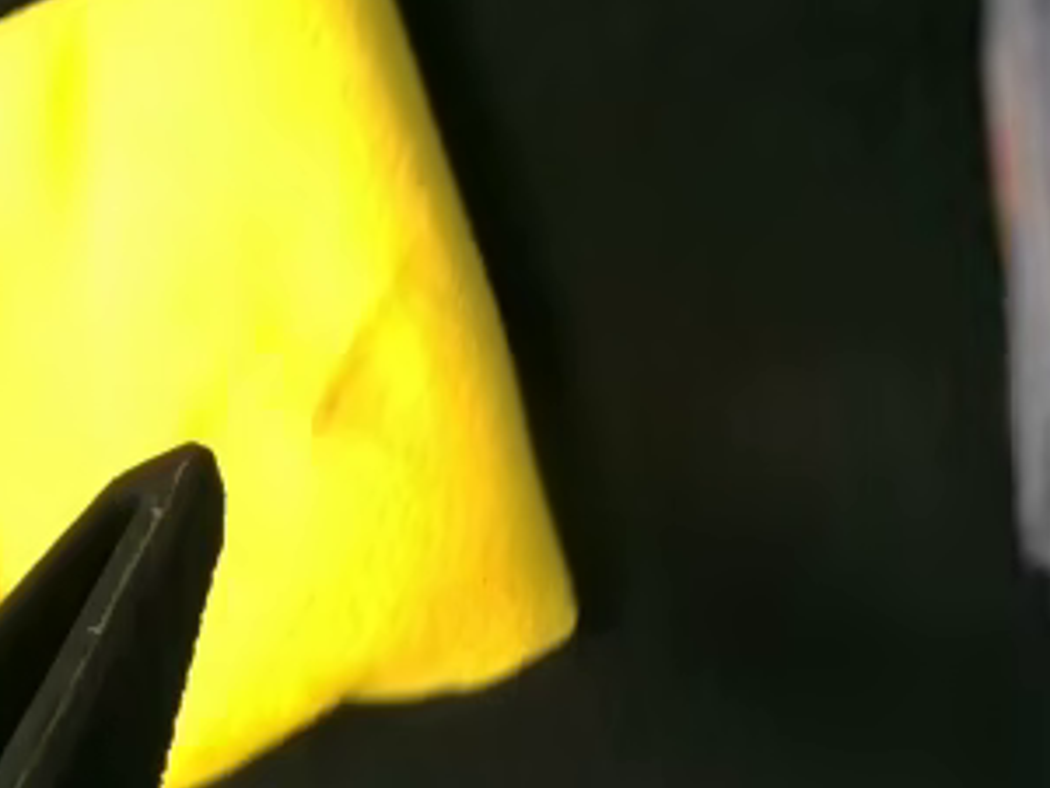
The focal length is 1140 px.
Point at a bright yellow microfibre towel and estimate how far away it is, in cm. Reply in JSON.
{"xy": [131, 257], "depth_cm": 18.2}
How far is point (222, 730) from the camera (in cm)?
19.2
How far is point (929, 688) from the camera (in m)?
0.224
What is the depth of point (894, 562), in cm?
22.0
